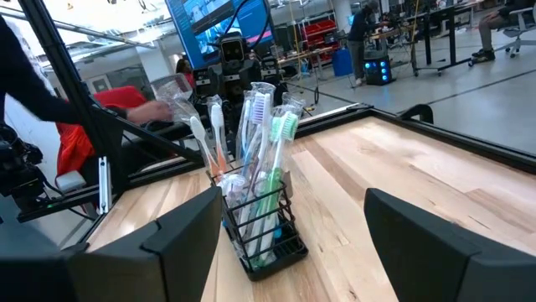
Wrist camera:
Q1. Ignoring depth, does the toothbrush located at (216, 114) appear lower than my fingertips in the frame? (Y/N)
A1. N.

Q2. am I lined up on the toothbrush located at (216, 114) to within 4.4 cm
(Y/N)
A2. N

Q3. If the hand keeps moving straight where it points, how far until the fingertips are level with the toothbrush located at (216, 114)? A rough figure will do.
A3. 11 in from the fingertips.

